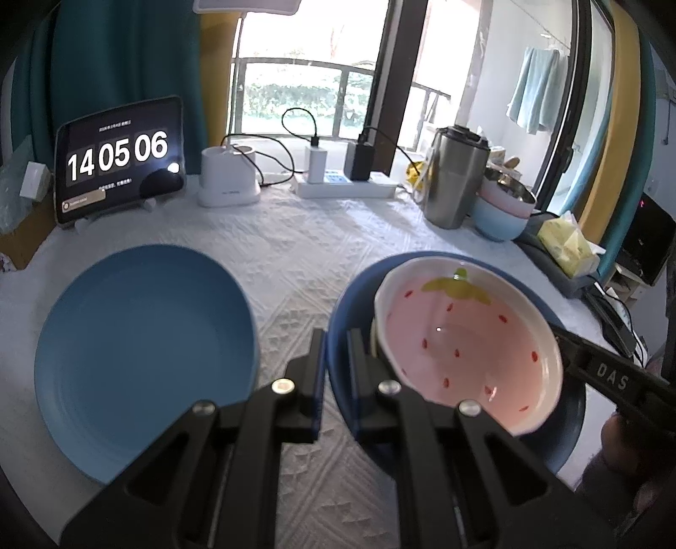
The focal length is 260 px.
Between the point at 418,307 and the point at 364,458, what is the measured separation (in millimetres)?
108

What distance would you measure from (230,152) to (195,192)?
0.303 feet

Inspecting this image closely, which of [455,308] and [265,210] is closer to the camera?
[455,308]

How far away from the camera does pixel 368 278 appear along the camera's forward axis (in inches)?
5.66

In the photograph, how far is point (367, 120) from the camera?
55.0 centimetres

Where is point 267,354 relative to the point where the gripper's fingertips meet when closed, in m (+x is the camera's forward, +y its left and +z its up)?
(0.059, 0.054, -0.029)

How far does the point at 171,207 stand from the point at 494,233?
0.53m

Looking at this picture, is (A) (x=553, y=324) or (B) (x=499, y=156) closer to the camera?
(A) (x=553, y=324)

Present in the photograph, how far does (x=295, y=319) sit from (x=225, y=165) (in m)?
0.28

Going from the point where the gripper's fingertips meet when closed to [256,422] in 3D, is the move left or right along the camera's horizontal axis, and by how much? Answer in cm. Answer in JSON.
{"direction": "left", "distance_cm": 2.2}

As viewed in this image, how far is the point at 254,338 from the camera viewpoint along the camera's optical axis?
0.15 metres

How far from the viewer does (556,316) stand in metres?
0.13

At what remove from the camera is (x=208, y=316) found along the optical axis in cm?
17.9

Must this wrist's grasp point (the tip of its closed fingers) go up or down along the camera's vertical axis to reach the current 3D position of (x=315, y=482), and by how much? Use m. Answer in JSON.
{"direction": "down", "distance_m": 0.095}

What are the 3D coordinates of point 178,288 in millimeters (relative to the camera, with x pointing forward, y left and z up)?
(188, 132, -14)

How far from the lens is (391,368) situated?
93 mm

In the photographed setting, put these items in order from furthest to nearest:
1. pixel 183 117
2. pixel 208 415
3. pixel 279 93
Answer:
pixel 279 93 → pixel 183 117 → pixel 208 415

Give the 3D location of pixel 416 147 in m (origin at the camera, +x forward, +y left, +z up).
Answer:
(2.120, -0.740, 1.159)

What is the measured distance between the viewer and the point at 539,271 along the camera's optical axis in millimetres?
350

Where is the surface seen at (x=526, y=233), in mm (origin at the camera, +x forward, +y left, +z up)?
(397, -366, 74)

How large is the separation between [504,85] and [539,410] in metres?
2.74

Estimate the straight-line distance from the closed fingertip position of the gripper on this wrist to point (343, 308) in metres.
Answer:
0.02

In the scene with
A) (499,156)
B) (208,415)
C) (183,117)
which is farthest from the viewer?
(499,156)

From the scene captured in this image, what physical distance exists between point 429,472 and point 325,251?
27.3cm

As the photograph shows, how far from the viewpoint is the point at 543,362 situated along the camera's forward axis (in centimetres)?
11.2

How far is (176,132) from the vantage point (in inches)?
12.45
